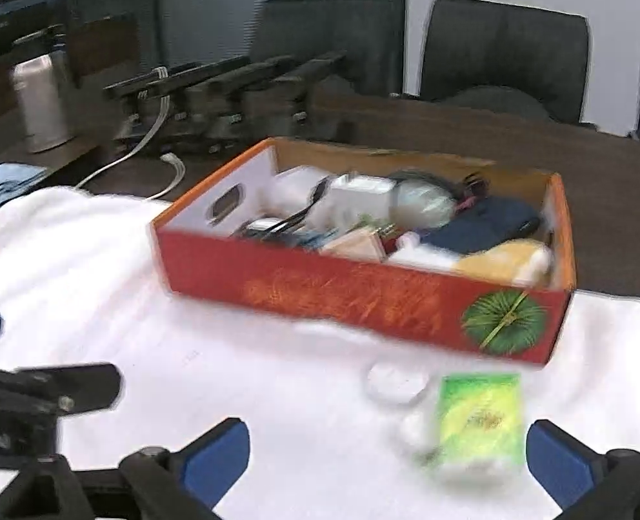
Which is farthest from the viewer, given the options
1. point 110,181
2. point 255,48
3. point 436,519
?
point 255,48

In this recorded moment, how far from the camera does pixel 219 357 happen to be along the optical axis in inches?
13.94

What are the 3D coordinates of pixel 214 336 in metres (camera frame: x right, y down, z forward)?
(-0.085, 0.059, 0.372)

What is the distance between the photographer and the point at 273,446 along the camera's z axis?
0.935ft

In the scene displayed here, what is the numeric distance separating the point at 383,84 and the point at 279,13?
0.454m

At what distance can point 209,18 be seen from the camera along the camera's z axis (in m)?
3.191

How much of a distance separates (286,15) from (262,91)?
3.034 feet

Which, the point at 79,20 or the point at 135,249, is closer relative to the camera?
the point at 135,249

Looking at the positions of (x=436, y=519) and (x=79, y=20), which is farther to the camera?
(x=79, y=20)

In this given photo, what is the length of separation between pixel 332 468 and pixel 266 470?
0.132 ft

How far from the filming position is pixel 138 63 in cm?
222.6

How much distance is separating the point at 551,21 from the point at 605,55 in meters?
1.489

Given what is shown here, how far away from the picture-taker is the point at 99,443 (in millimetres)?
291

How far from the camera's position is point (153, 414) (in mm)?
311

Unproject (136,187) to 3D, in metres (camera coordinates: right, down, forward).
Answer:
(-0.266, -0.108, 0.654)

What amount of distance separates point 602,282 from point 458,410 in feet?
0.806

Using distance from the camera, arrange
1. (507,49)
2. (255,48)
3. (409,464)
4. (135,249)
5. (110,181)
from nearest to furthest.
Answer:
(409,464) < (135,249) < (110,181) < (507,49) < (255,48)

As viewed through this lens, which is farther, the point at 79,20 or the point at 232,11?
the point at 79,20

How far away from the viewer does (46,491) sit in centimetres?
7.5

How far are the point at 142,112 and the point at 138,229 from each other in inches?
12.39

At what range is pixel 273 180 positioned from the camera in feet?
1.711

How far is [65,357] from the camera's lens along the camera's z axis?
36.2 centimetres

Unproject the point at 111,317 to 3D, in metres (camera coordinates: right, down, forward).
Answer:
(-0.189, 0.046, 0.401)
